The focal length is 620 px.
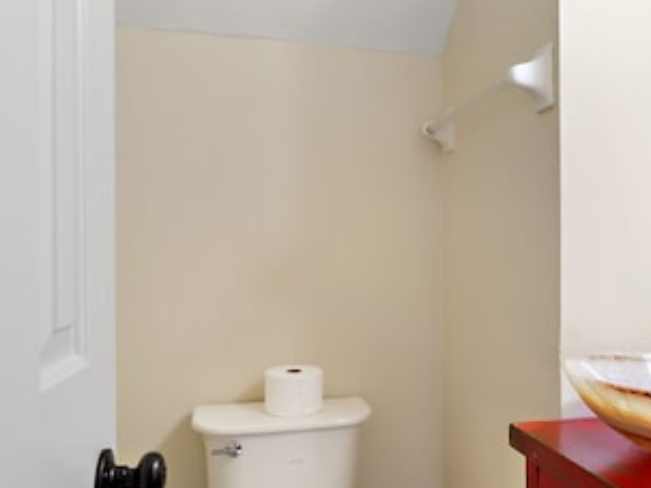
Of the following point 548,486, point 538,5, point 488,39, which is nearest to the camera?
point 548,486

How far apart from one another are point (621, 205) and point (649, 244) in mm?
100

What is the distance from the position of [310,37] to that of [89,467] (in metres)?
1.47

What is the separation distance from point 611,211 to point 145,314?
4.05 feet

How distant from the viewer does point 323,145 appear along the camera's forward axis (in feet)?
6.08

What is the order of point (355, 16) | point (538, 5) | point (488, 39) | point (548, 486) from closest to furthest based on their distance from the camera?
point (548, 486)
point (538, 5)
point (488, 39)
point (355, 16)

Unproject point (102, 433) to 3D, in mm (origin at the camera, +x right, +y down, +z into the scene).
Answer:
(-218, 192, 677)

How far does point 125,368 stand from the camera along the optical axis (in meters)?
1.76

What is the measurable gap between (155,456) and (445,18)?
4.95 feet

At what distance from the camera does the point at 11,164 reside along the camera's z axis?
46 cm

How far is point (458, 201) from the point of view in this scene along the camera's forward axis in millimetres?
1715

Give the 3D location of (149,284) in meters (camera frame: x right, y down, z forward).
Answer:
(-0.45, 0.11, 1.79)

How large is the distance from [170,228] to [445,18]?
3.20ft

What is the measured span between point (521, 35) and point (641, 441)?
2.95 ft

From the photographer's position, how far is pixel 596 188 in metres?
1.13

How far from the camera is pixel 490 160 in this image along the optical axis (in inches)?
58.1

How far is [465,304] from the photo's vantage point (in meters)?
1.66

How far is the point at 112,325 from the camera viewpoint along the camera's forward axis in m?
0.72

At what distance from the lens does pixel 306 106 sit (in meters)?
1.85

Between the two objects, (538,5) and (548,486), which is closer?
(548,486)

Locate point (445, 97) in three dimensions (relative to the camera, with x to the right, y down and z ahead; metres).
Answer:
(0.37, -0.44, 1.85)

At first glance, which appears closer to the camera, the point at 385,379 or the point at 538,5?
the point at 538,5

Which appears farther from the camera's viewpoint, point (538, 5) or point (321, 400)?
point (321, 400)
